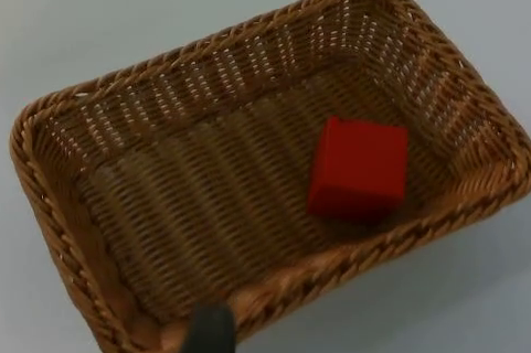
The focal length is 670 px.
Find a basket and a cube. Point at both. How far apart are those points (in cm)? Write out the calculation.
Basket: pixel (68, 248), depth ~ 37.9 cm
Cube: pixel (358, 168), depth ~ 40.4 cm
Offset in the image plane ~ 17.5 cm
Depth offset = 40.4 - 37.9 = 2.5 cm
Distance = sqrt(offset in the image plane**2 + depth offset**2) = sqrt(17.5**2 + 2.5**2) = 17.7 cm
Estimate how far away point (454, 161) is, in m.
0.47
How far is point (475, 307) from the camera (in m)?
0.44
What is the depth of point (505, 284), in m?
0.45
